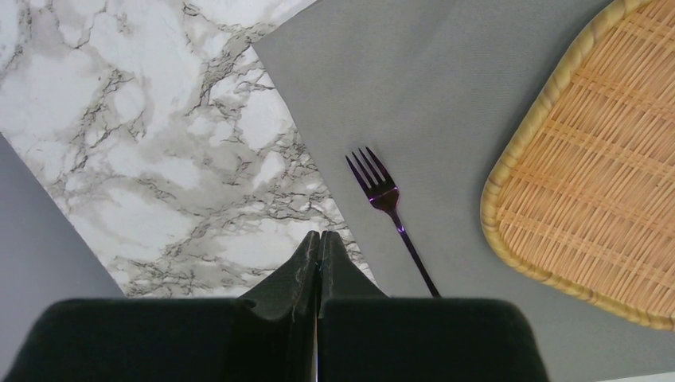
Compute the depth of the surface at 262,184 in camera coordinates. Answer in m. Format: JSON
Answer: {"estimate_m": 0.300}
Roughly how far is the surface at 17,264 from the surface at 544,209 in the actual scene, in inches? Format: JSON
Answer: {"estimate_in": 19.4}
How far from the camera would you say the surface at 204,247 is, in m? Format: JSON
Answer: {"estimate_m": 0.342}
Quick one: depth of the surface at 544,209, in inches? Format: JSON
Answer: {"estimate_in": 9.4}
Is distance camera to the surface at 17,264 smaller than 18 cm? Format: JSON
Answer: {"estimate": false}
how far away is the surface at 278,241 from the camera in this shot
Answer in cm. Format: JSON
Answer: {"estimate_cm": 32.0}
